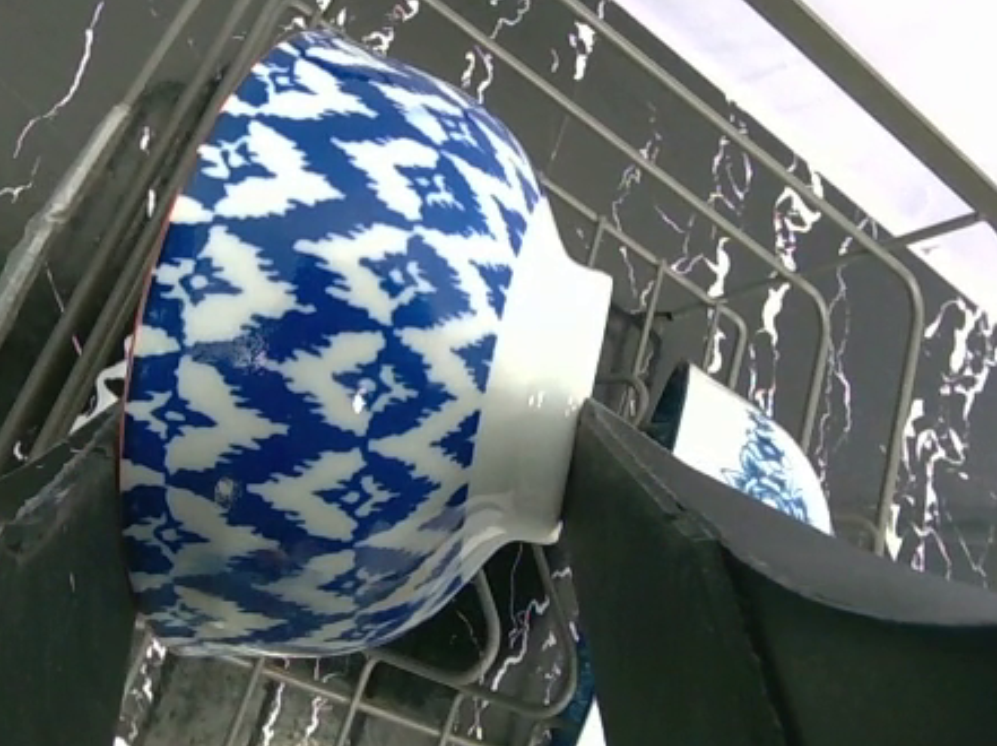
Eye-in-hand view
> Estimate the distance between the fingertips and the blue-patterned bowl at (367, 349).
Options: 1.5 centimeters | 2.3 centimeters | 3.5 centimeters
3.5 centimeters
